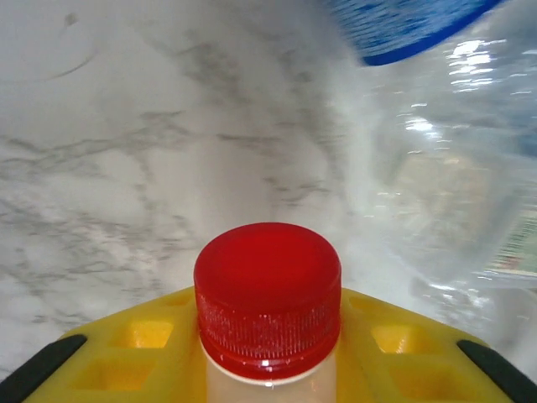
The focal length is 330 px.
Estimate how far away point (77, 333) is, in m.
0.066
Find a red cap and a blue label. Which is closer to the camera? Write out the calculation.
Red cap: at (267, 277), depth: about 6.7 cm
Blue label: at (388, 31), depth: about 8.9 cm
Compare the depths: 6.7 < 8.9
Closer: red cap
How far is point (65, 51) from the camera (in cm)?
9.7
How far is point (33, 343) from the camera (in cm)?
12.9
